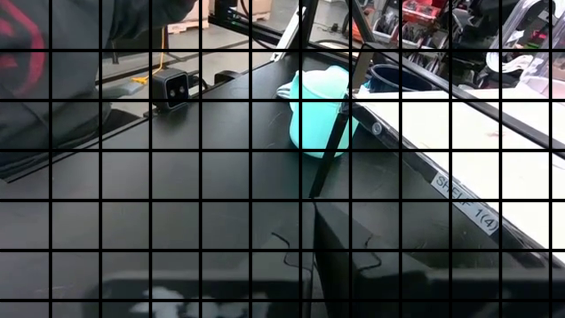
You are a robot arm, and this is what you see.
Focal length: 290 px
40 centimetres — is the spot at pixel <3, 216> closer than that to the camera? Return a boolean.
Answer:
True
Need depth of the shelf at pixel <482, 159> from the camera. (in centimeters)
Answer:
15.8 centimetres.
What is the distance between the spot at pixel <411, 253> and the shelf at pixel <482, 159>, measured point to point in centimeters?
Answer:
16.2 centimetres.
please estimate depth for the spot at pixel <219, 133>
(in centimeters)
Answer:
38.5 centimetres.
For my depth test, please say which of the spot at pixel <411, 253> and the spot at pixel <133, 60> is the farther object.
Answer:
The spot at pixel <133, 60>.
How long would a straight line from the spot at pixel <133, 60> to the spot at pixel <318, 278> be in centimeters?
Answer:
262.3 centimetres.
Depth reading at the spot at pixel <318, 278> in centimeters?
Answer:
24.4 centimetres.
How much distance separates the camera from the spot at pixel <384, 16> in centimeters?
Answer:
211.3 centimetres.
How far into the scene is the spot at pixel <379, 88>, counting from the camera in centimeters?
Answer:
43.1 centimetres.
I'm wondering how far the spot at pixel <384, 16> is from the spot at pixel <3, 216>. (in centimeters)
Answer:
239.1 centimetres.
